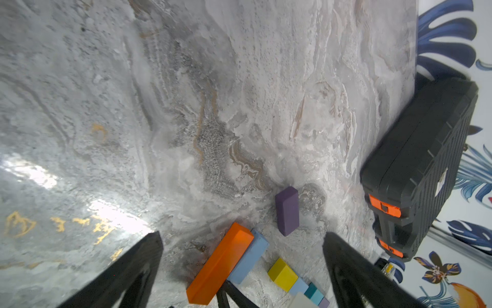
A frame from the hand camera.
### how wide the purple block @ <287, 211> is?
Something like 3.3 cm.

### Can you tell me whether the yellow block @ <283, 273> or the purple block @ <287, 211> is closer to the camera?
The purple block sits closer.

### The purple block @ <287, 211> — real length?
Somewhere around 6.4 cm.

